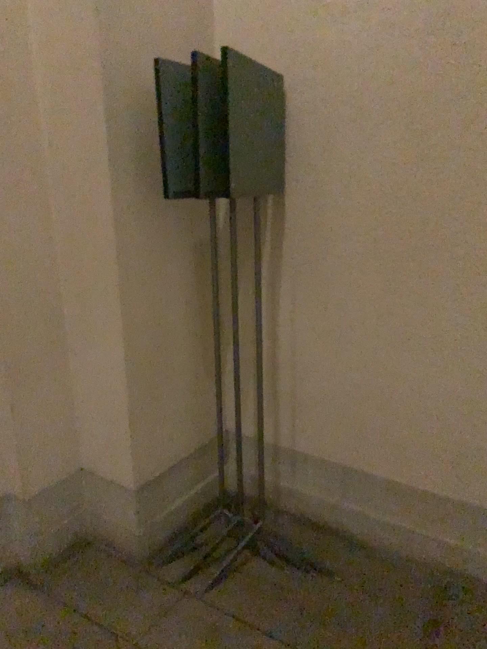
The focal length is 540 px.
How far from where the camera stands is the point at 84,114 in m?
1.73

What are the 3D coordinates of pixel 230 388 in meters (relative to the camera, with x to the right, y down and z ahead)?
(-0.05, 0.31, 2.34)

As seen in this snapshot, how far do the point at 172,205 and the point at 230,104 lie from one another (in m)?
0.50

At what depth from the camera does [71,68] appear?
68.0 inches

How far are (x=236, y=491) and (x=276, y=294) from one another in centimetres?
97

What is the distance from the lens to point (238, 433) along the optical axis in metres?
2.42

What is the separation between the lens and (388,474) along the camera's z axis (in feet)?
6.82

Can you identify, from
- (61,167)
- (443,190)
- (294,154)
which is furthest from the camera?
(294,154)

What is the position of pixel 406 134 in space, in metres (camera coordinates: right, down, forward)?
(0.53, -0.60, 1.75)

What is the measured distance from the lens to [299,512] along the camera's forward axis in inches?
92.5

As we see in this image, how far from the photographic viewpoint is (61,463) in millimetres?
2104

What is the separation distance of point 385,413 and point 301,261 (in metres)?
0.66

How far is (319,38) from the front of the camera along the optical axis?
183 cm

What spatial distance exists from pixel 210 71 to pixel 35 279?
92 centimetres

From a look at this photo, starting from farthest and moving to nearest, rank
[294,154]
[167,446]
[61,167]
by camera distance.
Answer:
1. [167,446]
2. [294,154]
3. [61,167]

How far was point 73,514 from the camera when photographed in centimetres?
214

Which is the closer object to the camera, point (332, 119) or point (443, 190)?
point (443, 190)

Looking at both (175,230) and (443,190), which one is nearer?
(443,190)

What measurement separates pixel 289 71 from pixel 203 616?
1.93m

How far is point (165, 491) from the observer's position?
2.19 m

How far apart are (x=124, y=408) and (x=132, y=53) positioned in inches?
47.7

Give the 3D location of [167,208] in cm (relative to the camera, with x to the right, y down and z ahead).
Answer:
(-28, -41, 201)

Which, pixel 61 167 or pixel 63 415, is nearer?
pixel 61 167
